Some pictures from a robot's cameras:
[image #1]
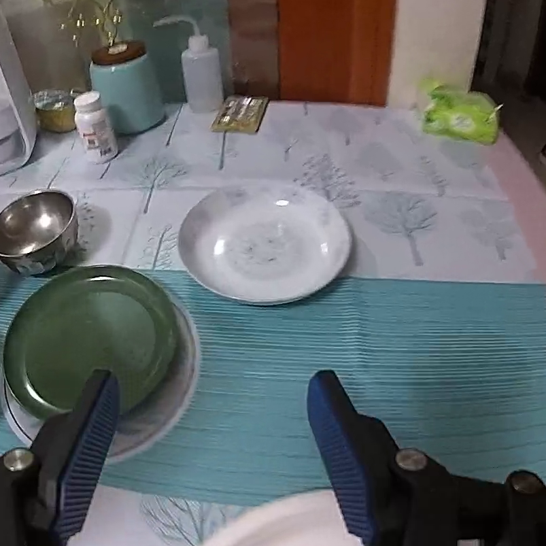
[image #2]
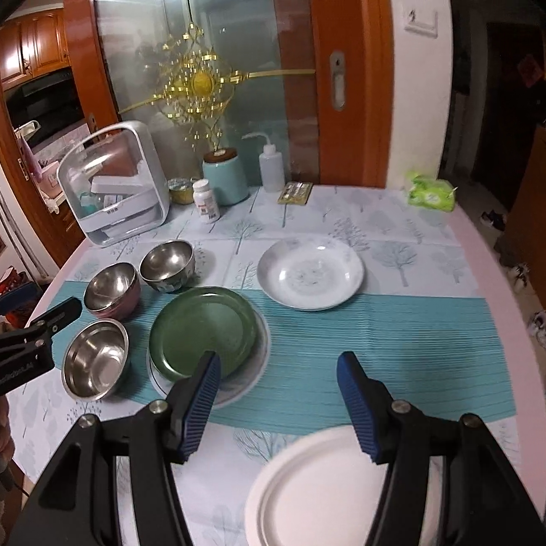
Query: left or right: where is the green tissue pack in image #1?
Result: Right
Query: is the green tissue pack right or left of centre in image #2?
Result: Right
